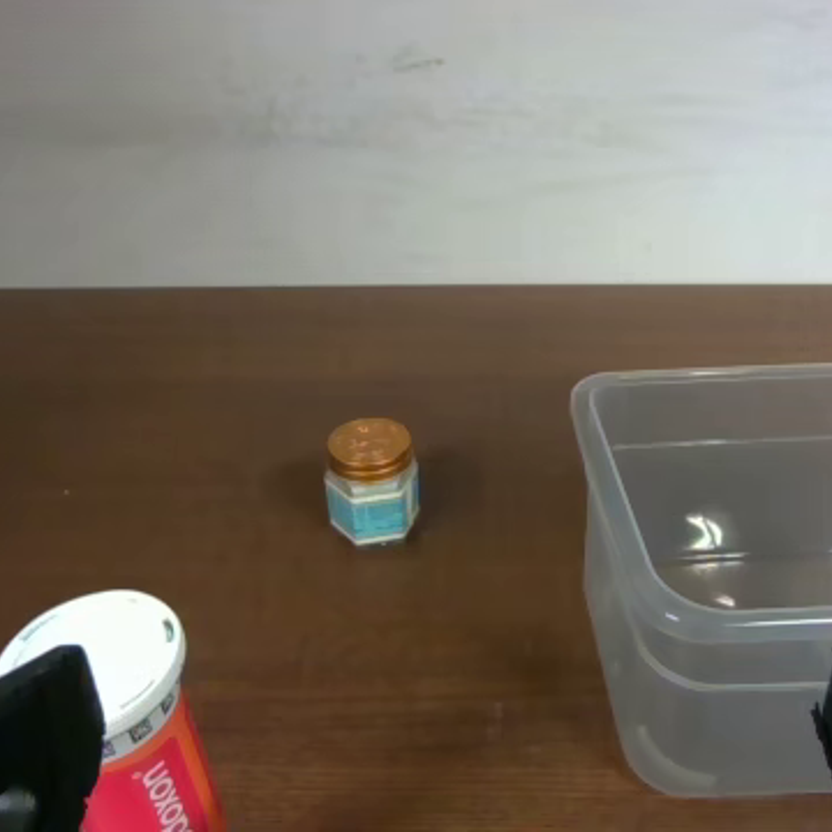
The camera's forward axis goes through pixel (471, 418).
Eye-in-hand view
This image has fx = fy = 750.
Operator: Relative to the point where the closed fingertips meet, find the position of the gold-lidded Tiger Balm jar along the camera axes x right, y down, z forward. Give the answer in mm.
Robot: -43, -5, 244
